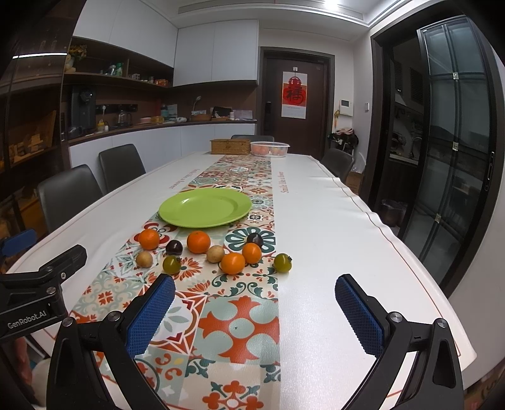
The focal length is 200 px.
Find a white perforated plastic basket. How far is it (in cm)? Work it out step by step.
Pixel: (262, 148)
Endpoints: (250, 148), (287, 150)
Apparent size = √((287 − 250)² + (150 − 148)²) = 37 px
Actual size ≈ 23.8 cm
Depth = focal length × actual size / apparent size = 200 × 23.8 / 37 = 128.6 cm
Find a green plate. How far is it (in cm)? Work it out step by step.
Pixel: (202, 207)
Endpoints: (158, 211), (251, 204)
Apparent size = √((251 − 158)² + (211 − 204)²) = 93 px
Actual size ≈ 21.6 cm
Depth = focal length × actual size / apparent size = 200 × 21.6 / 93 = 46.5 cm
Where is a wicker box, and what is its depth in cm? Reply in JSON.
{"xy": [228, 147], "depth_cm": 121.2}
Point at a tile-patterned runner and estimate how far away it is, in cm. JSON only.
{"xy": [213, 352], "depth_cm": 16.3}
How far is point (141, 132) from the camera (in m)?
1.310
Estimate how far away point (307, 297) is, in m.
0.237
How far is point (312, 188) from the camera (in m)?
0.652
